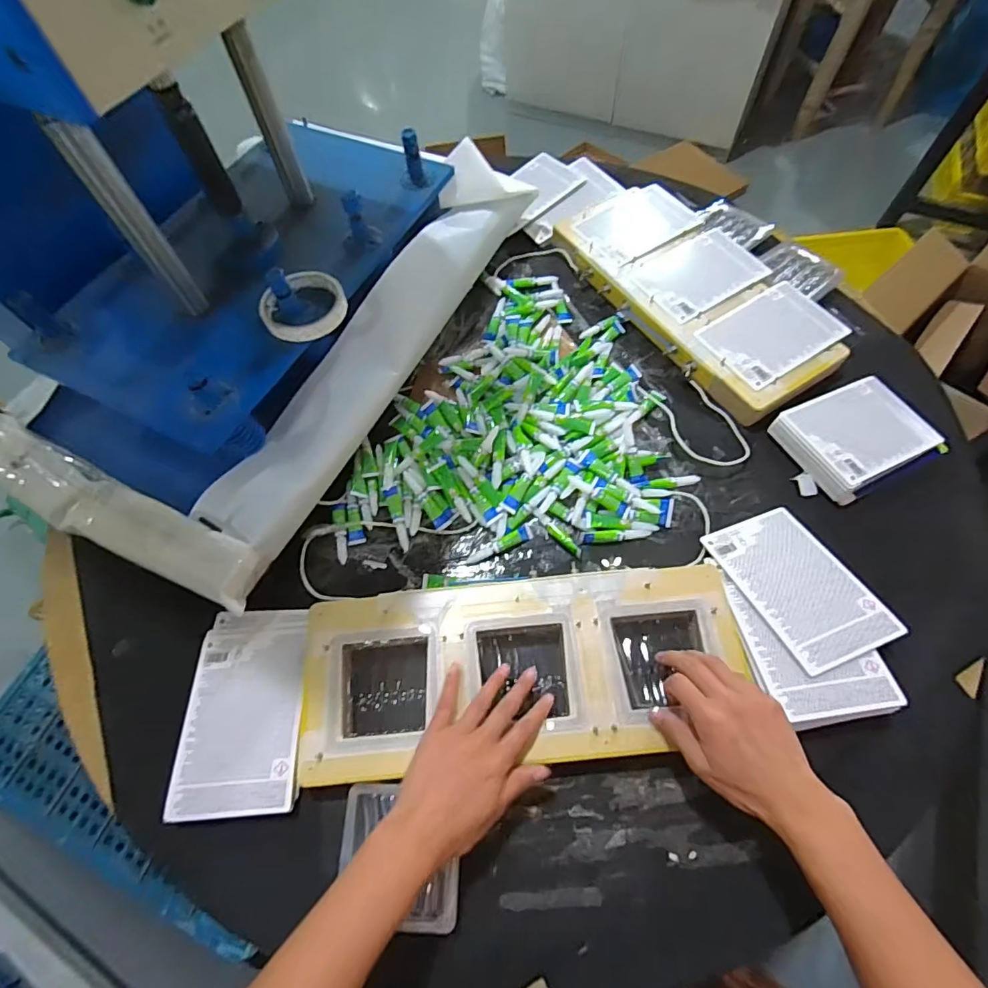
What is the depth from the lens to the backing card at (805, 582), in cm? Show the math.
Edges: (744, 520), (858, 657)
Real size across the line of sight ≈ 18.8 cm
Size in pixels = √((858 − 744)² + (657 − 520)²) = 178 px
Focal length ≈ 500 px
Distance from the camera = focal length × real size / size in pixels = 500 × 18.8 / 178 = 52.8 cm
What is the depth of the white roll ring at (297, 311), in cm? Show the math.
Edges: (258, 307), (348, 307)
Real size across the line of sight ≈ 9.9 cm
Size in pixels = 348 − 258 = 90 px
Distance from the camera = focal length × real size / size in pixels = 500 × 9.9 / 90 = 55.0 cm
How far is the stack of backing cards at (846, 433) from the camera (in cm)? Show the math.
Edges: (767, 430), (946, 449)
Real size across the line of sight ≈ 21.7 cm
Size in pixels = √((946 − 767)² + (449 − 430)²) = 180 px
Distance from the camera = focal length × real size / size in pixels = 500 × 21.7 / 180 = 60.3 cm
